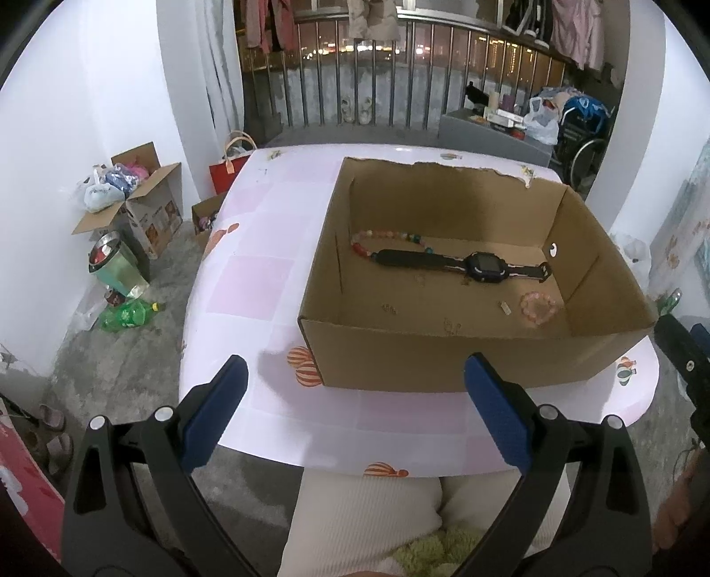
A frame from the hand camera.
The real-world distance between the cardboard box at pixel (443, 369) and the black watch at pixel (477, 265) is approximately 17 cm.
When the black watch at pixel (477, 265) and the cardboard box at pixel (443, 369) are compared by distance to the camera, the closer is the cardboard box.
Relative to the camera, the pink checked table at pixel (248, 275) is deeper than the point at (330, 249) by 11 cm.
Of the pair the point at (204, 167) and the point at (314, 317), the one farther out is the point at (204, 167).
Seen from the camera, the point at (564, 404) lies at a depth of 20 cm.
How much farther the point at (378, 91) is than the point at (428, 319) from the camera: 158 cm.
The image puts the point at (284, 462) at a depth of 19 cm.
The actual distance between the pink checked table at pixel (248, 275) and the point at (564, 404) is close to 40 cm.
